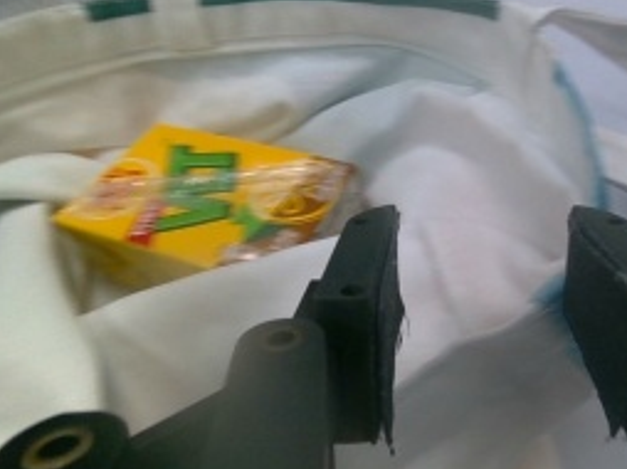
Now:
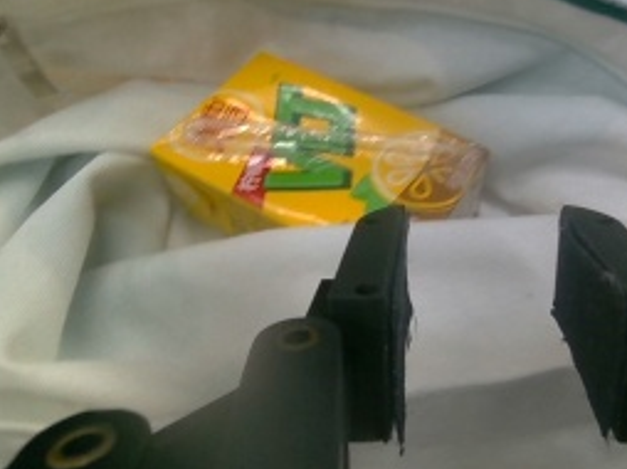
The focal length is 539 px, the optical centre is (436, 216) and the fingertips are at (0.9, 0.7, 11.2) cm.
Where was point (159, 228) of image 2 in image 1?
[78, 294]
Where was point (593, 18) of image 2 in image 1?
[399, 11]
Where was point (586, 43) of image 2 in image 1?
[401, 36]
